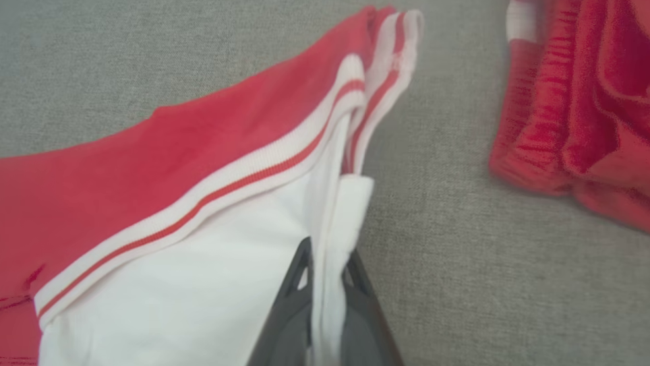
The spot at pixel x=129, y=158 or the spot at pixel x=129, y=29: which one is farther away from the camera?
The spot at pixel x=129, y=29.

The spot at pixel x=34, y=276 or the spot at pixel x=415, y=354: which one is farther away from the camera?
The spot at pixel x=34, y=276.

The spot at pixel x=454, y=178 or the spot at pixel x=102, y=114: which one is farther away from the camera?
The spot at pixel x=102, y=114.

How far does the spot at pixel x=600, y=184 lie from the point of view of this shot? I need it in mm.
Approximately 105 millimetres.

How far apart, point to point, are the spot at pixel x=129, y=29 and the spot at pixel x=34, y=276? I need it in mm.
Approximately 138 millimetres.

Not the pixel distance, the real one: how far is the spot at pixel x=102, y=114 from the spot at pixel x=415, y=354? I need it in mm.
Approximately 181 millimetres.

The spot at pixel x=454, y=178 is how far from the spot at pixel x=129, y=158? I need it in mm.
Approximately 141 millimetres.

